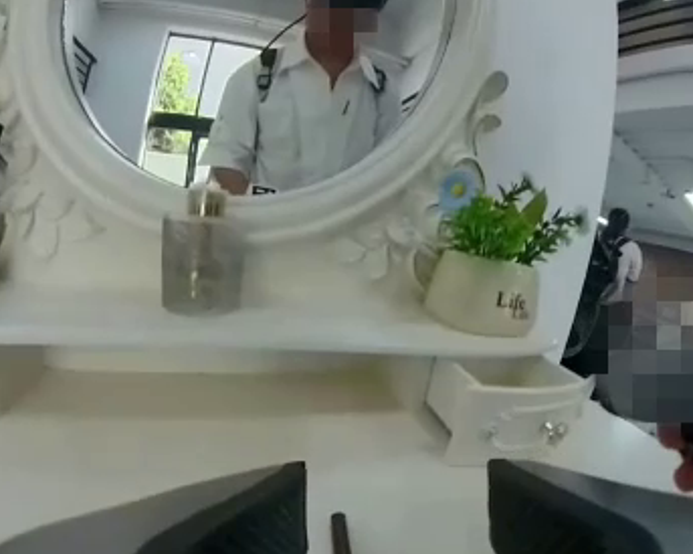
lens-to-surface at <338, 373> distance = 356 millimeters
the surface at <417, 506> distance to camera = 173 millimeters
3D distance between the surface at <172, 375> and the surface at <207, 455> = 132 millimeters
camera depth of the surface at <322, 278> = 340 millimeters
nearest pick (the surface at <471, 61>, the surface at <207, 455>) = the surface at <207, 455>
